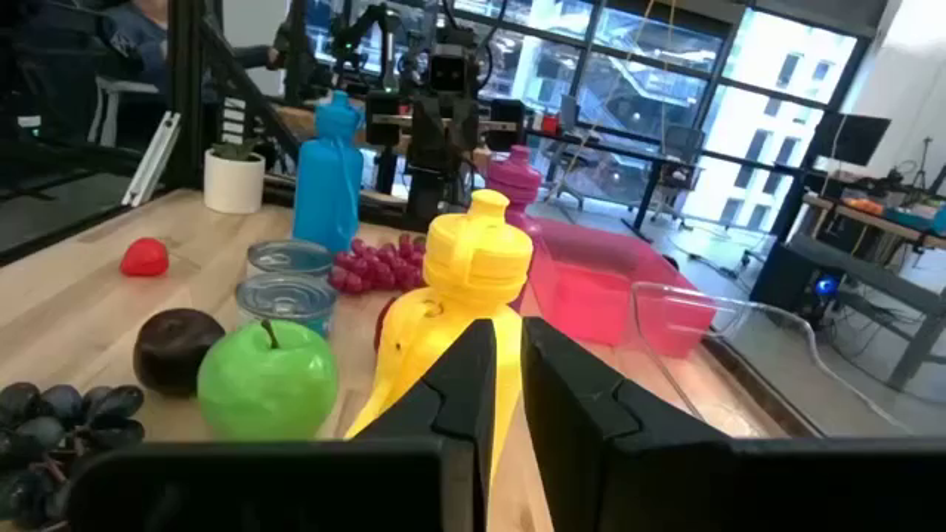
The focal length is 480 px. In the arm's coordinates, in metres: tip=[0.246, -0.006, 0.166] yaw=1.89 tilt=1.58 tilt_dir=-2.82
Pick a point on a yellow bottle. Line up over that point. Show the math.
Yellow bottle: at (472, 288)
Where the gripper would land: below the image
Offset right in the image ≈ -0.006 m
Offset up in the image ≈ 0.085 m
Image right, in the arm's axes = (cos(yaw), sin(yaw)) = (cos(1.89), sin(1.89)) = (-0.314, 0.949)
Image up, in the arm's axes = (-sin(yaw), cos(yaw)) = (-0.949, -0.314)
Move = offset right × image right + offset up × image up = -0.006 × (-0.314, 0.949) + 0.085 × (-0.949, -0.314) = (-0.079, -0.032) m
Goal = tip + move = (0.246, -0.006) + (-0.079, -0.032) = (0.167, -0.038) m
Length of the move = √((-0.079)² + (-0.032)²) = 0.085 m
Lined up before the move (within 0.02 m)? 0.085 ≥ 0.02, so no
